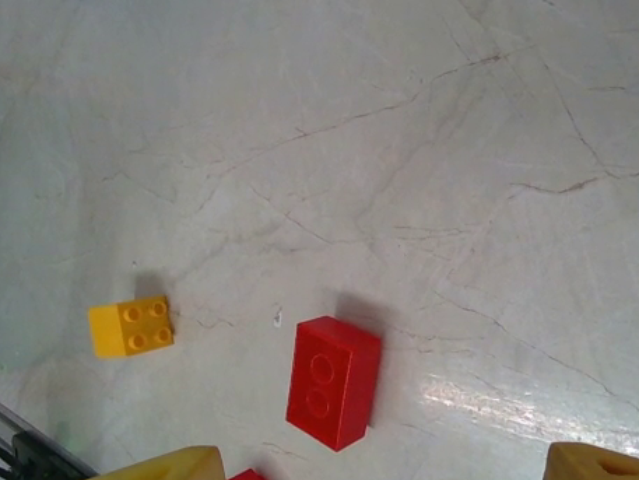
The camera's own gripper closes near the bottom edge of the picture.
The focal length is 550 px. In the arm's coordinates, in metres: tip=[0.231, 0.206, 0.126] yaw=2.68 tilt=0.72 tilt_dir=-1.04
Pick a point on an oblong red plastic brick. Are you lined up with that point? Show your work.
Oblong red plastic brick: pixel (334, 382)
Going straight down, the gripper lands at: (586, 345)
Error right in the picture ≈ -0.096 m
Error up in the picture ≈ -0.025 m
Picture right, in the arm's axes = (cos(yaw), sin(yaw)) = (cos(2.68), sin(2.68)) = (-0.895, 0.445)
Picture up, in the arm's axes = (-sin(yaw), cos(yaw)) = (-0.445, -0.895)
Move = error right * picture right + error up * picture up = -0.096 * (-0.895, 0.445) + (-0.025) * (-0.445, -0.895) = (0.097, -0.020) m
Goal = tip + move = (0.231, 0.206) + (0.097, -0.020) = (0.328, 0.186) m
Distance to move = sqrt(0.097^2 + (-0.020)^2) = 0.099 m
Lined up (within 0.02 m)? 0.099 >= 0.02, so no
